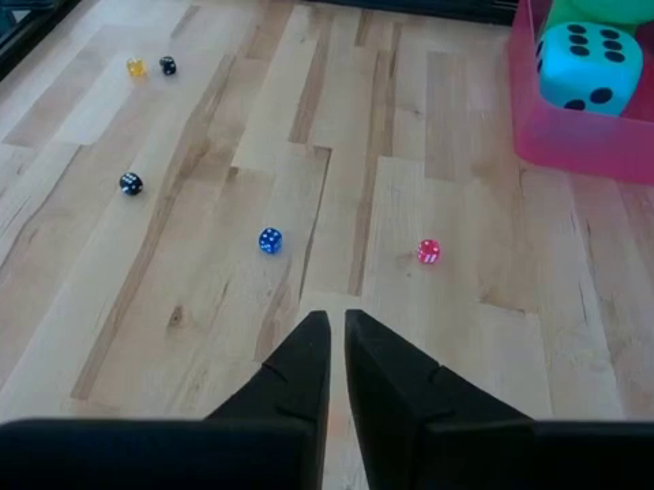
range the teal die near (590, 66) to the spot at pixel (151, 268): 403 millimeters
the teal die near (590, 66) depth (from camera): 392 millimeters
3D dist the spot at pixel (507, 221) to the spot at pixel (454, 55): 255 millimeters
